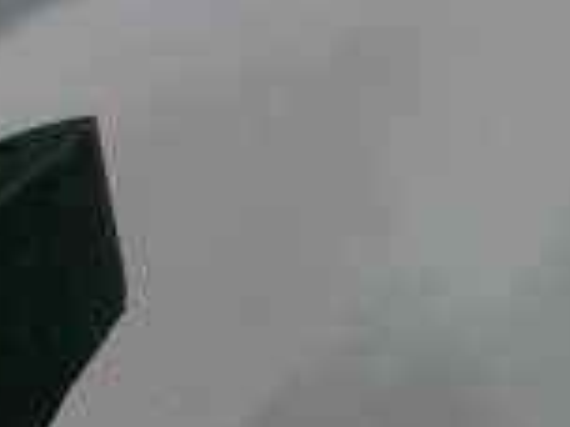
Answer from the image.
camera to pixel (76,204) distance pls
Roughly 9.4 cm.

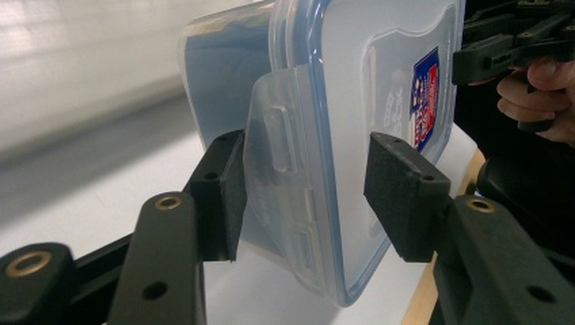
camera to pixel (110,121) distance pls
Roughly 21.8 cm.

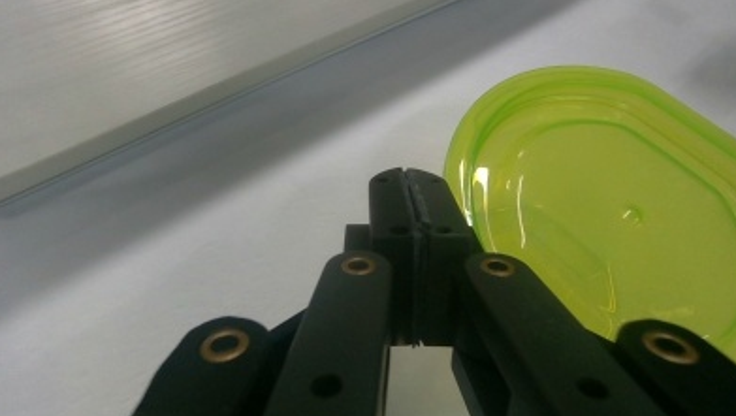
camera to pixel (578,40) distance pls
Roughly 24.4 cm.

